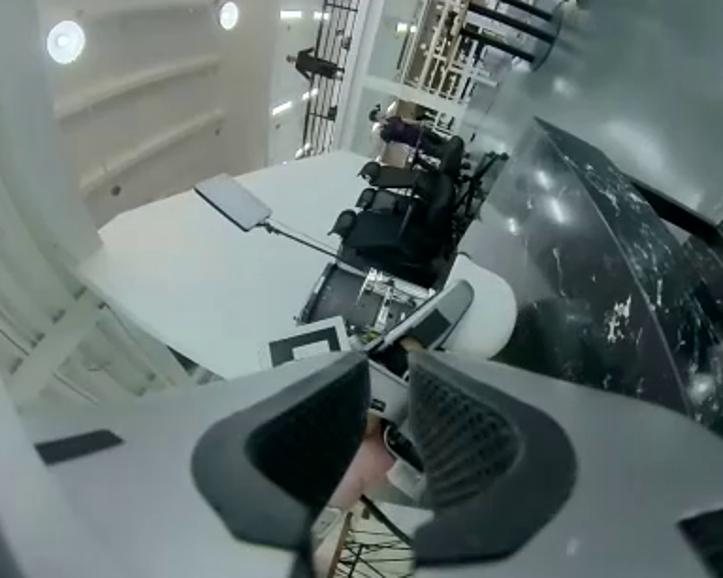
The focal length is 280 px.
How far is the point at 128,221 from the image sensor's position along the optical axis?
2.611 meters

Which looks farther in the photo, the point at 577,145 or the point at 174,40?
the point at 174,40

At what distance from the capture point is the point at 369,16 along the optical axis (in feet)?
12.744

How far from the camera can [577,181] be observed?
0.237 metres

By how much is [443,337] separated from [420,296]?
531 mm

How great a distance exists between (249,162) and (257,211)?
6619 mm

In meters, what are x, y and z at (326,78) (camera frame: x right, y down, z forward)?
(-0.888, -4.784, 5.362)

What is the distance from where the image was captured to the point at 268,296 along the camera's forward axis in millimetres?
1977

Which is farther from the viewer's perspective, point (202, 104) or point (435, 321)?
point (202, 104)

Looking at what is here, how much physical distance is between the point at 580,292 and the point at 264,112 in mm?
7623

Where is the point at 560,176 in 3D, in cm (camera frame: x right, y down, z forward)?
(23.6, -12.3, 27.2)

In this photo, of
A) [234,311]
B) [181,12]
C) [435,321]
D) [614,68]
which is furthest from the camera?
[181,12]

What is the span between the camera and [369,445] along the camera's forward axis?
0.260 metres

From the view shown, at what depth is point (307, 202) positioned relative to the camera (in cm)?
325.1

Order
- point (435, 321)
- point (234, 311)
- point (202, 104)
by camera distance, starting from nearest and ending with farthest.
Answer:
point (435, 321) → point (234, 311) → point (202, 104)

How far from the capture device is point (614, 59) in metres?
0.802

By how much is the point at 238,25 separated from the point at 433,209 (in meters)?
6.552

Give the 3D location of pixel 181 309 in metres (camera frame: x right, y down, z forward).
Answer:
(-1.136, 0.175, 1.702)

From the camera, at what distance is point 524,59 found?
1755 millimetres

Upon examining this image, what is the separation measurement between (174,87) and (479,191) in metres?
6.558

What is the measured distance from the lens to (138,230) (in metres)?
2.446

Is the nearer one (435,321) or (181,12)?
(435,321)

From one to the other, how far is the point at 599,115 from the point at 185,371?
182.86 inches
